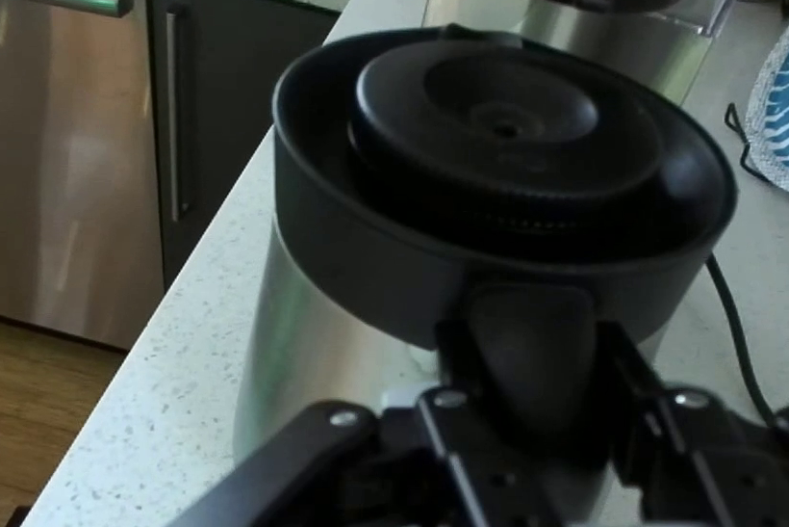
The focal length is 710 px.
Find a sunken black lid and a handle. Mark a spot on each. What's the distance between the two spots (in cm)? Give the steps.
Sunken black lid: pixel (488, 164), depth ≈ 15.9 cm
Handle: pixel (107, 3), depth ≈ 86.6 cm
Offset in the image plane ≈ 50.1 cm
Depth offset = 86.6 − 15.9 = 70.7 cm
Total distance = √(offset in the image plane² + depth offset²) = √(50.1² + 70.7²) = 86.7 cm
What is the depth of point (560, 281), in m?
0.150
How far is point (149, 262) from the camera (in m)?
1.208
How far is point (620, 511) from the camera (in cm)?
36.8
